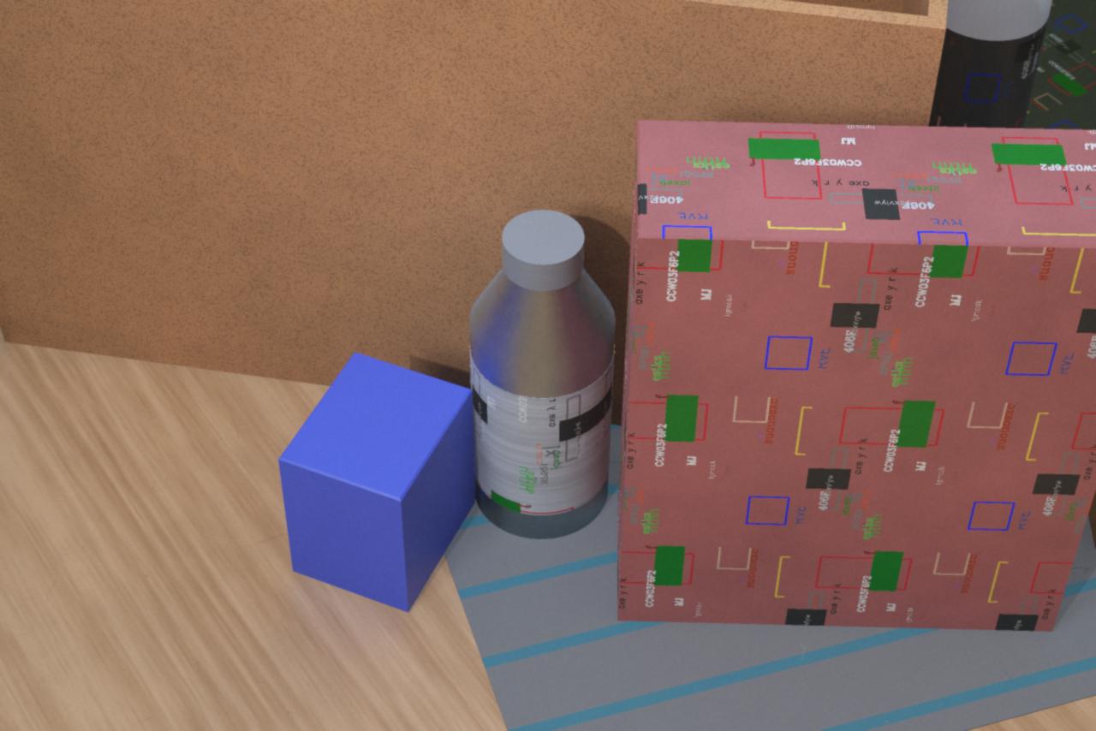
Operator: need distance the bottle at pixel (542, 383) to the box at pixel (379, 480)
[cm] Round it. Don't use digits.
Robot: Seven centimetres.
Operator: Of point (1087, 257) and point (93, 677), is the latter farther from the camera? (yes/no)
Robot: Yes.
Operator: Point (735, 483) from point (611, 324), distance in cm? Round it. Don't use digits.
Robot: Eight centimetres.
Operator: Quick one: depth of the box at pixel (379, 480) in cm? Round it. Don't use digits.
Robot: Seventy-four centimetres.
